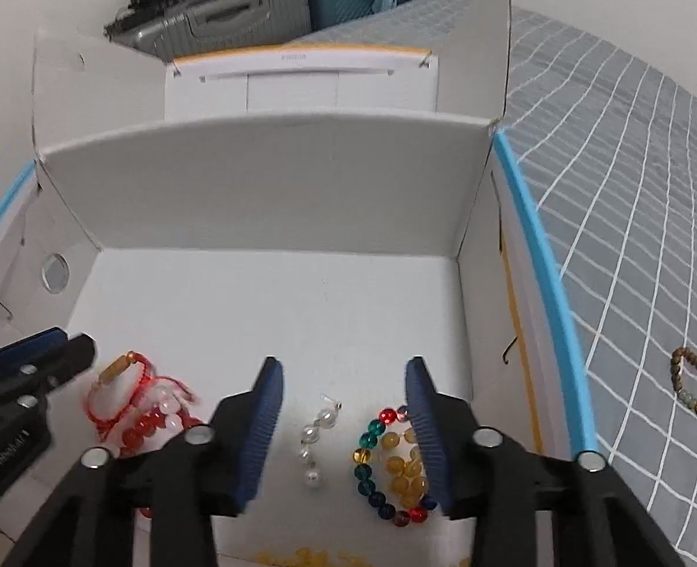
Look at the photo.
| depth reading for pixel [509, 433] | 145mm |
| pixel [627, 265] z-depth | 274mm |
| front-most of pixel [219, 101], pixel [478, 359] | pixel [478, 359] |
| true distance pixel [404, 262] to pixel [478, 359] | 97mm |
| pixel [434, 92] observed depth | 373mm |
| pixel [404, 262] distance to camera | 272mm |
